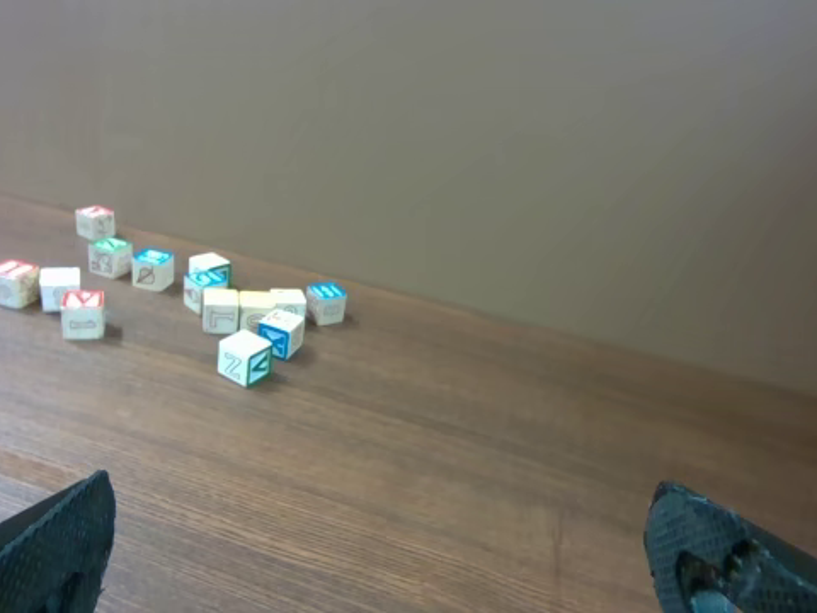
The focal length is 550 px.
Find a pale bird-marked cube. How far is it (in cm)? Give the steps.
Pixel: (244, 356)
Edges: (245, 331), (245, 385)
Size in the image = 385 − 331 = 54 px
True size ≈ 4.3 cm
Depth = focal length × true size ÷ size in the image = 550 × 4.3 ÷ 54 = 43.8 cm
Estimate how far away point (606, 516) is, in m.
0.37
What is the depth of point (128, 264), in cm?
56.5
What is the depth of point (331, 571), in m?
0.30
